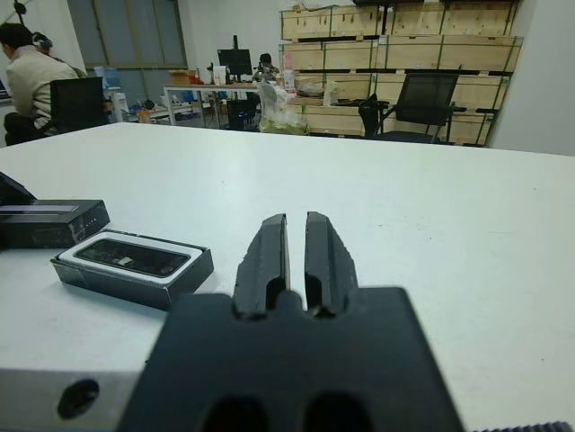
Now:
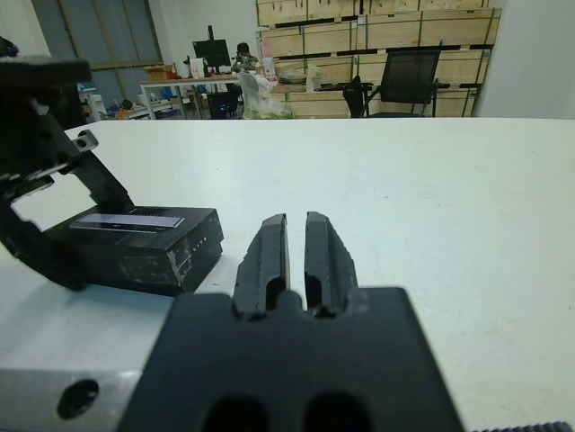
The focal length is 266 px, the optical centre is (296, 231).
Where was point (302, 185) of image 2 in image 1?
[302, 206]
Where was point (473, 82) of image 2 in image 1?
[489, 107]
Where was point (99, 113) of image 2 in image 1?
[121, 111]
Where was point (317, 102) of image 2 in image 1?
[333, 116]
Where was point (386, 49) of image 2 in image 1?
[405, 70]
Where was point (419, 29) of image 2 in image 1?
[439, 52]
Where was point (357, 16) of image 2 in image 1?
[378, 36]
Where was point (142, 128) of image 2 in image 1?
[160, 133]
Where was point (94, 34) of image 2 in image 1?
[124, 35]
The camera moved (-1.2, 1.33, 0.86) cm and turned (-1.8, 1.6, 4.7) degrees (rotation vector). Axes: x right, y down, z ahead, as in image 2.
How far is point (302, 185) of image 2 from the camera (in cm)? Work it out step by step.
Match in image 1: (302, 206)
Lens distortion: small
With the camera's turn undone = (302, 206) rotated by (1.8, -1.6, -4.7) degrees = (292, 197)
Disparity in y = 197 - 185 = 12 px
Pixels from centre = 197 - 231 = -34 px
Depth = (focal length · move down - pixels from centre · move ahead) / disparity = (266 · 1.33 - (-34) · 0.86) / 12 = (353.78 - (-29.24)) / 12 = 383.02 / 12 = 31.9 cm
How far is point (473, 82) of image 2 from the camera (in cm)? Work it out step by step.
Match in image 1: (489, 107)
Lens distortion: small
With the camera's turn undone = (489, 107) rotated by (1.8, -1.6, -4.7) degrees = (470, 84)
Disparity in x = 470 - 473 = -3 px, too small to triangulate
Estimated depth ≈ 207.1 cm
